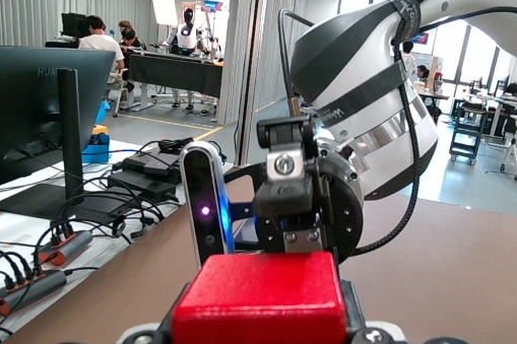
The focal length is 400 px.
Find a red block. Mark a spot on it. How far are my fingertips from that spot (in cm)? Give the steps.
Where the fingertips would meet: at (270, 302), depth: about 16.4 cm
Red block: at (258, 321), depth: about 11.4 cm
Forward = object depth - fingertip depth = 11.4 - 16.4 = -5.0 cm
Right of the fingertips: about 0.0 cm
Down from the fingertips: about -1.4 cm
Distance = sqrt(forward^2 + right^2 + down^2) = sqrt((-5.0)^2 + 0.0^2 + (-1.4)^2) = 5.2 cm
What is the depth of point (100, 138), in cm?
139.8
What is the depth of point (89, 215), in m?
0.902
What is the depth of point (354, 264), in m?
0.895
